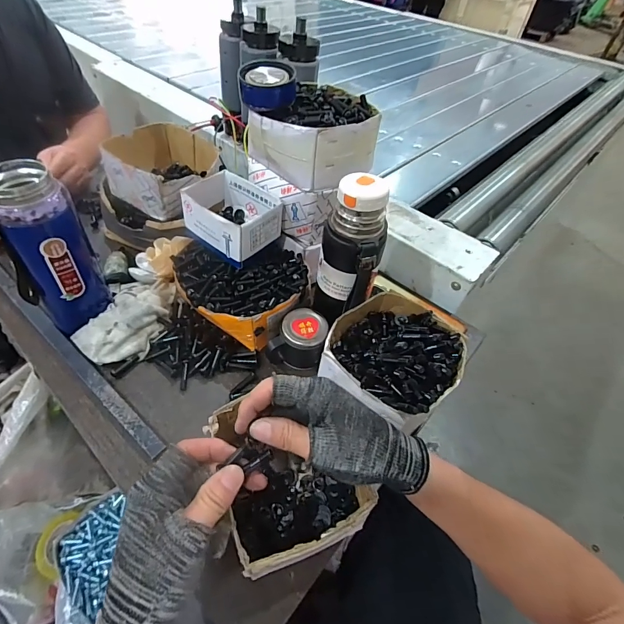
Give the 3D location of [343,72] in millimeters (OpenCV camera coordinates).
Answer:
(109, -851, 1267)

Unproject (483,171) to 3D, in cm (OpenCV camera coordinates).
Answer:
(40.9, -34.0, 88.4)

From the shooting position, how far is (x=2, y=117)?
71.7 centimetres

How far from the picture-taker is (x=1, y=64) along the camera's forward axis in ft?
2.303

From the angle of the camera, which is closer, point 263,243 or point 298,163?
point 298,163

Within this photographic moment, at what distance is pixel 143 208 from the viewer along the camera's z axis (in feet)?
1.893

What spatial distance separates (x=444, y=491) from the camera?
1.030ft

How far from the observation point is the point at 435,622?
1.645 feet

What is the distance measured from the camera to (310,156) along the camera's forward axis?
434 mm

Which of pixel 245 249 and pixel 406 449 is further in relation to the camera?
pixel 245 249

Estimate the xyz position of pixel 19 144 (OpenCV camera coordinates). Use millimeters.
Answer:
(-636, -364, 753)

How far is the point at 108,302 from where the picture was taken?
0.493 m

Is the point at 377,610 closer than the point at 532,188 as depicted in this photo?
Yes

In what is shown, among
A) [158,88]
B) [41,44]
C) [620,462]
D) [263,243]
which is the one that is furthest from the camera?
[620,462]

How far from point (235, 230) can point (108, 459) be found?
0.294 meters

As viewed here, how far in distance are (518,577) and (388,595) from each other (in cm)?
26.5

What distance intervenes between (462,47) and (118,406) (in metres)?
1.921

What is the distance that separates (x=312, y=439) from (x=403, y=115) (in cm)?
102.0

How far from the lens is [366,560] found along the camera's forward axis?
21.59 inches

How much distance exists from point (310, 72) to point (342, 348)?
1.592ft

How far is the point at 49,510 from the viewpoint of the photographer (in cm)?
81.7

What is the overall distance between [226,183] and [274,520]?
1.435 feet

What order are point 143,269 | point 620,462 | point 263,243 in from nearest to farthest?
point 263,243 → point 143,269 → point 620,462
